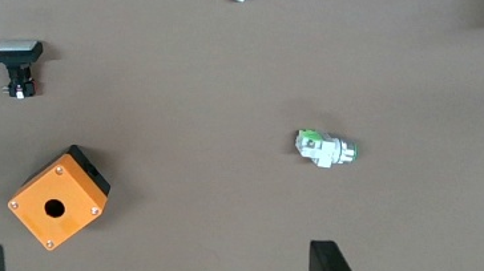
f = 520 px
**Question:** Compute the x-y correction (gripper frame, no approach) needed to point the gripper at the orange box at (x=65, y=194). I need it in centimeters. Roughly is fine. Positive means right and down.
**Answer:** -13, 11

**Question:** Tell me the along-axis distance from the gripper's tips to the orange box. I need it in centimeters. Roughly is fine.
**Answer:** 37

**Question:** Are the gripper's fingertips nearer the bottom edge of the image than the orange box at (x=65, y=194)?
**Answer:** yes

